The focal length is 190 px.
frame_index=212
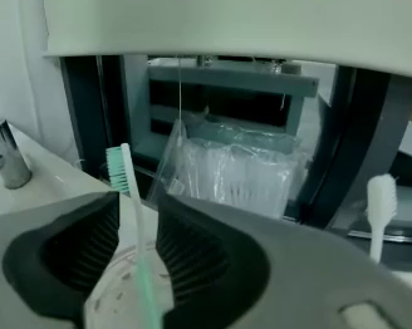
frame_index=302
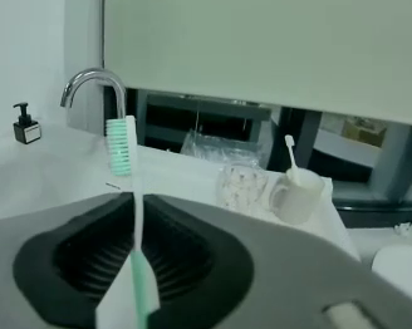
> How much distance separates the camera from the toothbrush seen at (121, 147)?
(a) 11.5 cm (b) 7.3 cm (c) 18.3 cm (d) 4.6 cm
(a) 11.5 cm
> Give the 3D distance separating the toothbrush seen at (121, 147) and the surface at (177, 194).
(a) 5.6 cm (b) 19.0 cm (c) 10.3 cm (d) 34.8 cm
(d) 34.8 cm
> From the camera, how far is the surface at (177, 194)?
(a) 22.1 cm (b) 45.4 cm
(b) 45.4 cm
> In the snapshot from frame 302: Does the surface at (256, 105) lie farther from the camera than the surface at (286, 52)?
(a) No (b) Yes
(b) Yes
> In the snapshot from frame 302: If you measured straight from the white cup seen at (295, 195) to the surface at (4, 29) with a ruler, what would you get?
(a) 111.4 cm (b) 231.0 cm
(a) 111.4 cm
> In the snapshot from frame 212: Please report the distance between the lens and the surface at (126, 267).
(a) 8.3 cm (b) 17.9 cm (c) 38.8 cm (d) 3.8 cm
(b) 17.9 cm
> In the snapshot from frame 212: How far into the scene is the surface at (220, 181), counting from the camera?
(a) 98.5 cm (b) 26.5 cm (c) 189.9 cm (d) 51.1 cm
(d) 51.1 cm
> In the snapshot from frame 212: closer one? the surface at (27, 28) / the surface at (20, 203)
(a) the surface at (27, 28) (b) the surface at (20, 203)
(b) the surface at (20, 203)
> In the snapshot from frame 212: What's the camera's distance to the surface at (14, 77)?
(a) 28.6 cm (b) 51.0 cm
(a) 28.6 cm
